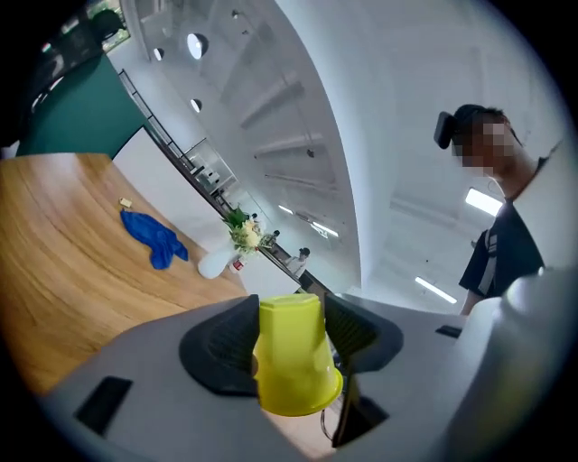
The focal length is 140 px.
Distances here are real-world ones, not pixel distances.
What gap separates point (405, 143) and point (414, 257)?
2814mm

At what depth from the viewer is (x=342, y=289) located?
4358 mm

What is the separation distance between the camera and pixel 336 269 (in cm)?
486.8

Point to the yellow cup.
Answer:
(291,365)

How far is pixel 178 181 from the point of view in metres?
0.51

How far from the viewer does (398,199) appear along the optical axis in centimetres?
227.3

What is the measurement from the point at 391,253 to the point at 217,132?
7.04 m

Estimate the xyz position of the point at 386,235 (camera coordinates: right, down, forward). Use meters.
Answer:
(2.555, 0.167, 3.115)

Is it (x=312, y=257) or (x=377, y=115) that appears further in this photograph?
(x=312, y=257)

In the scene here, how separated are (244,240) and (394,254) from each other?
4.29m

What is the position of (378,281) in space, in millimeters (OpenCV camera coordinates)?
(2933, 1722, 3828)

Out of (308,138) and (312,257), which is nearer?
(308,138)

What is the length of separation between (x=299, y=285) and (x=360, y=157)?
1.60 m

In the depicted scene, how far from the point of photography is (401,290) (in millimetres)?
3378

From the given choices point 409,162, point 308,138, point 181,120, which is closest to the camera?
point 409,162

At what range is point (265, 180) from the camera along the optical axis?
586.0 cm

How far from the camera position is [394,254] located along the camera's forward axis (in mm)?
3331

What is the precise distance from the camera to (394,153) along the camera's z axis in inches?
67.67
